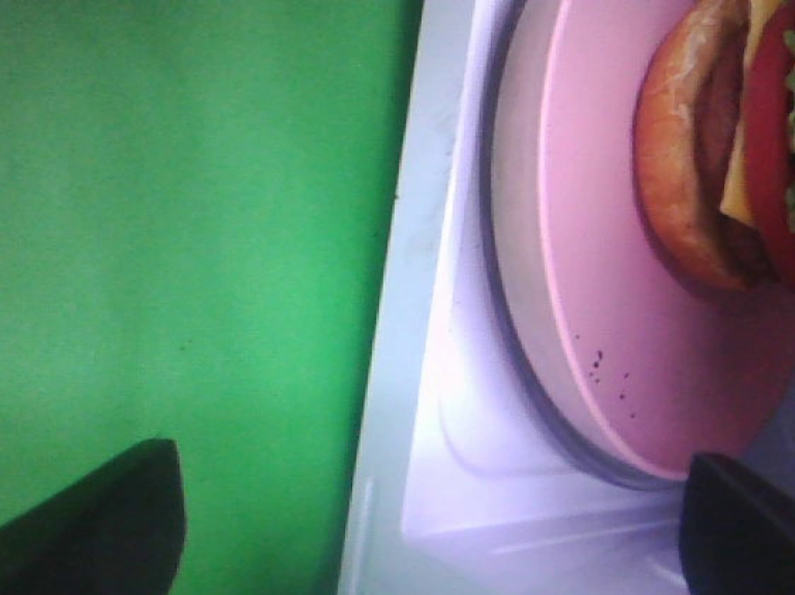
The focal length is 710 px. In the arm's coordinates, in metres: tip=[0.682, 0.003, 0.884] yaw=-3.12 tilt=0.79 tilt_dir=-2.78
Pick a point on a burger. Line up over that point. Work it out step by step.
Burger: at (763, 126)
Where the gripper would land: (154, 385)
Error right in the picture ≈ 0.157 m
Error up in the picture ≈ 0.078 m
Picture right, in the arm's axes = (cos(yaw), sin(yaw)) = (cos(-3.12), sin(-3.12)) = (-1.000, -0.022)
Picture up, in the arm's axes = (-sin(yaw), cos(yaw)) = (0.022, -1.000)
Move = error right × picture right + error up × picture up = 0.157 × (-1.000, -0.022) + 0.078 × (0.022, -1.000) = (-0.155, -0.081) m
Target = tip + move = (0.682, 0.003) + (-0.155, -0.081) = (0.527, -0.078) m
Length of the move = √((-0.155)² + (-0.081)²) = 0.175 m
Lined up to begin with (within 0.02 m)? 0.175 ≥ 0.02, so no
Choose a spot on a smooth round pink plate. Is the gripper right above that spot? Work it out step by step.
Smooth round pink plate: at (665, 368)
Where the gripper would land: (154, 385)
Error right in the picture ≈ 0.175 m
Error up in the picture ≈ -0.010 m, after correcting for the viewing angle (in raw pixels, the point is above the landing spot)
Picture right, in the arm's axes = (cos(yaw), sin(yaw)) = (cos(-3.12), sin(-3.12)) = (-1.000, -0.022)
Picture up, in the arm's axes = (-sin(yaw), cos(yaw)) = (0.022, -1.000)
Move = error right × picture right + error up × picture up = 0.175 × (-1.000, -0.022) + (-0.010) × (0.022, -1.000) = (-0.175, 0.006) m
Target = tip + move = (0.682, 0.003) + (-0.175, 0.006) = (0.507, 0.009) m
Length of the move = √((-0.175)² + 0.006²) = 0.175 m
Lined up (within 0.02 m)? 0.175 ≥ 0.02, so no
